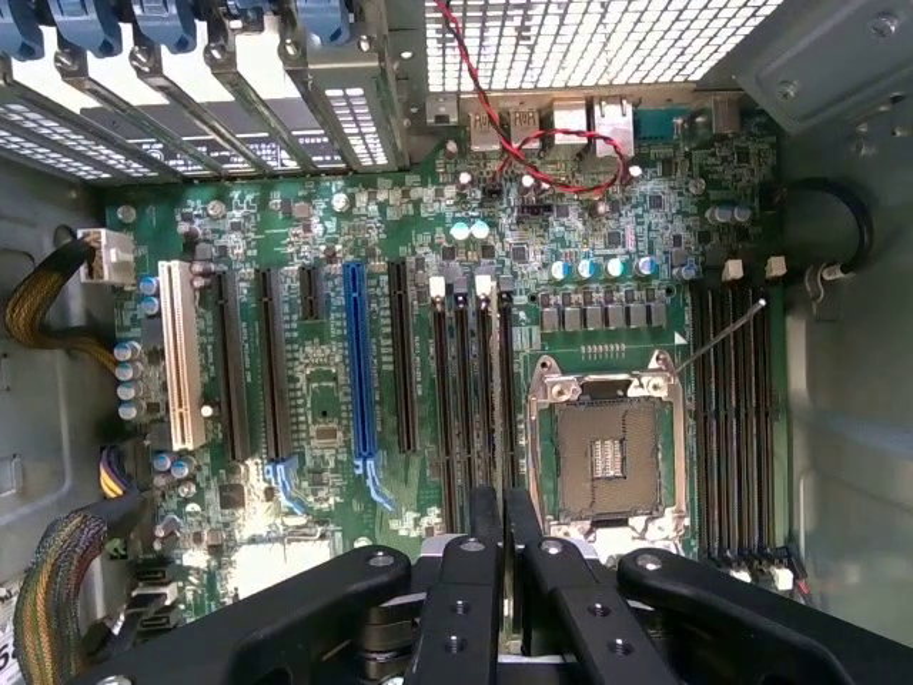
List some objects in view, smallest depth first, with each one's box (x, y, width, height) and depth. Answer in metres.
multicolored cable bundle: [4, 240, 113, 132]; 0.198 m
black cable: [786, 177, 88, 98]; 0.219 m
white expansion slot: [158, 261, 47, 189]; 0.254 m
black RAM slot: [298, 265, 24, 56]; 0.260 m
blue expansion slot: [342, 263, 52, 248]; 0.261 m
black RAM slot: [213, 271, 38, 190]; 0.261 m
black expansion slot: [255, 270, 37, 191]; 0.264 m
black RAM slot: [388, 260, 30, 194]; 0.264 m
black RAM slot: [454, 293, 22, 199]; 0.265 m
black RAM slot: [475, 297, 19, 187]; 0.266 m
black RAM slot: [432, 300, 27, 232]; 0.268 m
green motherboard: [106, 110, 681, 509]; 0.271 m
black RAM slot: [498, 291, 21, 197]; 0.272 m
black RAM slot: [753, 308, 23, 241]; 0.272 m
black RAM slot: [692, 285, 28, 273]; 0.276 m

